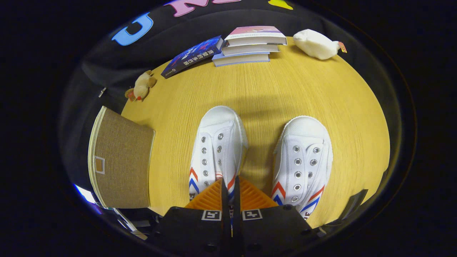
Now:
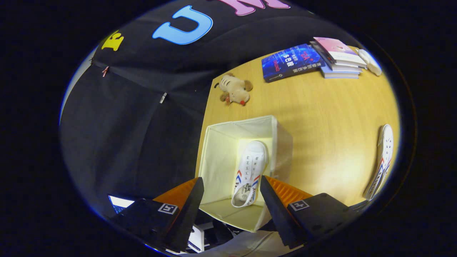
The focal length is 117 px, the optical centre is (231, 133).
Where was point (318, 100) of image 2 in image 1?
[192, 90]
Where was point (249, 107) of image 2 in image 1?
[144, 102]
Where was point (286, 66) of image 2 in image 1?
[180, 60]
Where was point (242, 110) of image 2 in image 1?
[140, 105]
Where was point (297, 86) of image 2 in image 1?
[183, 79]
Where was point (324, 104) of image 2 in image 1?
[196, 94]
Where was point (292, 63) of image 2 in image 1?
[186, 55]
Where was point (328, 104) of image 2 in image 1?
[201, 93]
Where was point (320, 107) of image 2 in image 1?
[189, 98]
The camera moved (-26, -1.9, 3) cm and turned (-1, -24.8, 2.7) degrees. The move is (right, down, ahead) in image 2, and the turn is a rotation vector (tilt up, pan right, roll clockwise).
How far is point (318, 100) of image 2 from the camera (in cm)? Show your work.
In image 1: (192, 90)
Lens distortion: too large to triangulate
Depth by eye ≈ 28.7 cm
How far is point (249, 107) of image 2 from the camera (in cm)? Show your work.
In image 1: (144, 102)
Lens distortion: too large to triangulate
Depth by eye ≈ 46.6 cm
